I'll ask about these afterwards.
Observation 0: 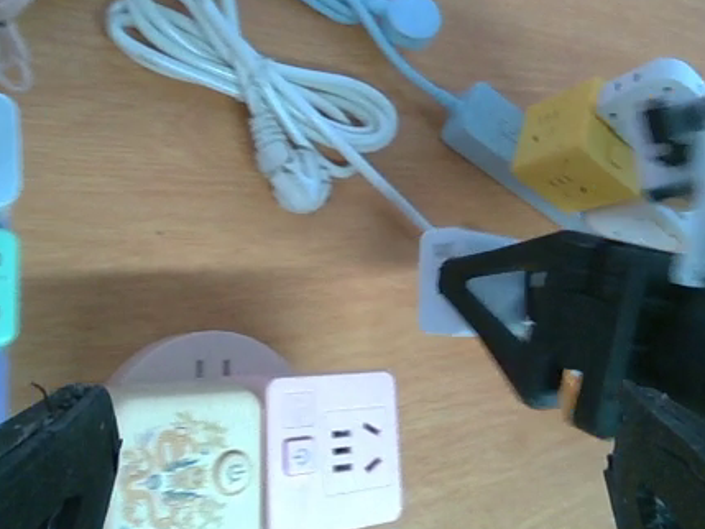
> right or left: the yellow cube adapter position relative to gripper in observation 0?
right
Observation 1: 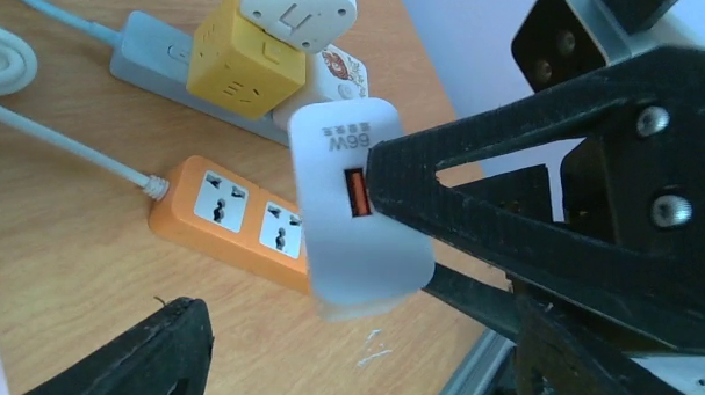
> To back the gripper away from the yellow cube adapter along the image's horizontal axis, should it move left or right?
right
